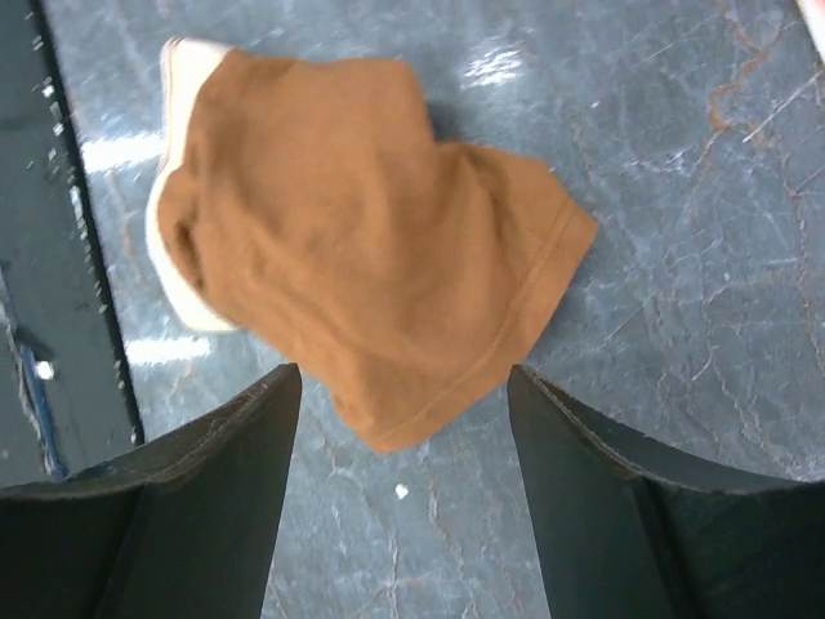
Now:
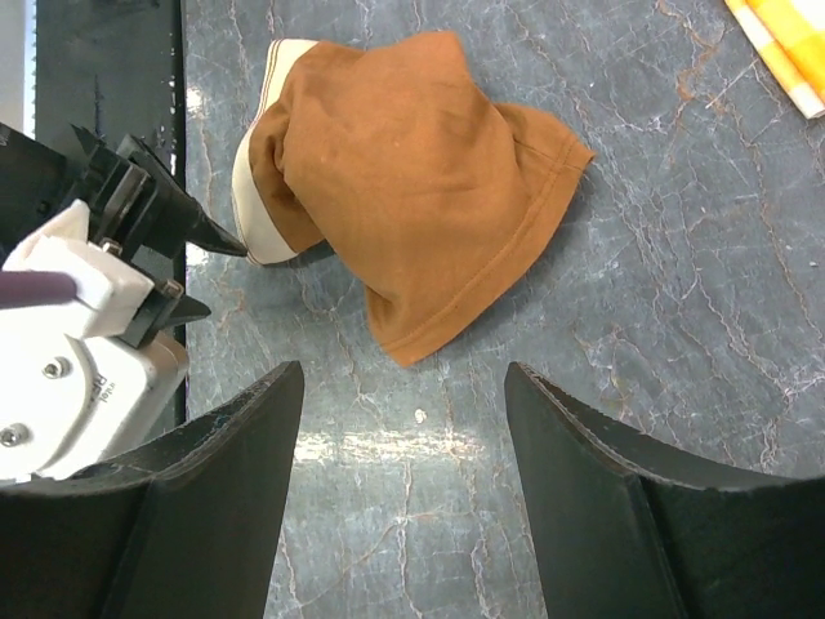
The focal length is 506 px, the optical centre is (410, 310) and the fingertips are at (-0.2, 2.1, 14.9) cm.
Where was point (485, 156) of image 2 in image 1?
[456, 238]
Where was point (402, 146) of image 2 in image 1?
[348, 250]
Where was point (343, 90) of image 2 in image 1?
[266, 145]
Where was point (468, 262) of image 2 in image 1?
[441, 374]
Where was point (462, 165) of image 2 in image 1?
[428, 256]
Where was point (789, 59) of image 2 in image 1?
out of view
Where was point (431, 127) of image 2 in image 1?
[383, 222]
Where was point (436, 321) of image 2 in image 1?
[408, 426]
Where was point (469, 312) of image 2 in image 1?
[446, 416]
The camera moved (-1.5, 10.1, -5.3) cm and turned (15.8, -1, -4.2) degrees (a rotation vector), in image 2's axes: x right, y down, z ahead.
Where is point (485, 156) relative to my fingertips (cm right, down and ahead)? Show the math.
In image 1: (456, 238)
Lens distortion: small
Without the rotation = (456, 238) rotated by (-15.8, 1, 4.2) degrees = (465, 382)
Shift in y = 382 - 156 = 226 px
Pixels from centre = 382 - 310 = 72 px
Depth = (focal length * move down - pixels from centre * move ahead) / shift = (506 * 10.1 - 72 * (-5.3)) / 226 = (5110.6 - (-381.6)) / 226 = 5492.2 / 226 = 24.3 cm
Right of the camera = (x - centre x) * depth / focal length = (485 - 410) * 24.3 / 506 = 3.6 cm
Down from the camera = (y - centre y) * depth / focal length = (156 - 310) * 24.3 / 506 = -7.4 cm
From the fingertips = (right, down, depth) - fingertips = (3.6, -7.4, 24.3) - (-0.2, 2.1, 14.9) = (3.8, -9.5, 9.4) cm
Would the fingertips close on that exact spot? no
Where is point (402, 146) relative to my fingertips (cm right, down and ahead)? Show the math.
In image 1: (348, 250)
Lens distortion: small
Without the rotation = (348, 250) rotated by (-15.8, 1, 4.2) degrees = (356, 386)
Shift in y = 386 - 146 = 240 px
Pixels from centre = 386 - 310 = 76 px
Depth = (focal length * move down - pixels from centre * move ahead) / shift = (506 * 10.1 - 76 * (-5.3)) / 240 = (5110.6 - (-402.8)) / 240 = 5513.4 / 240 = 23.0 cm
Right of the camera = (x - centre x) * depth / focal length = (402 - 410) * 23.0 / 506 = -0.4 cm
Down from the camera = (y - centre y) * depth / focal length = (146 - 310) * 23.0 / 506 = -7.5 cm
From the fingertips = (right, down, depth) - fingertips = (-0.4, -7.5, 23.0) - (-0.2, 2.1, 14.9) = (-0.2, -9.6, 8.1) cm
Would the fingertips close on that exact spot? no
